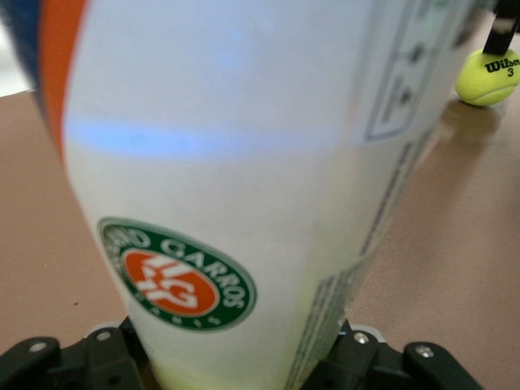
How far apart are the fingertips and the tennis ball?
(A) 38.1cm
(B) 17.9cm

A

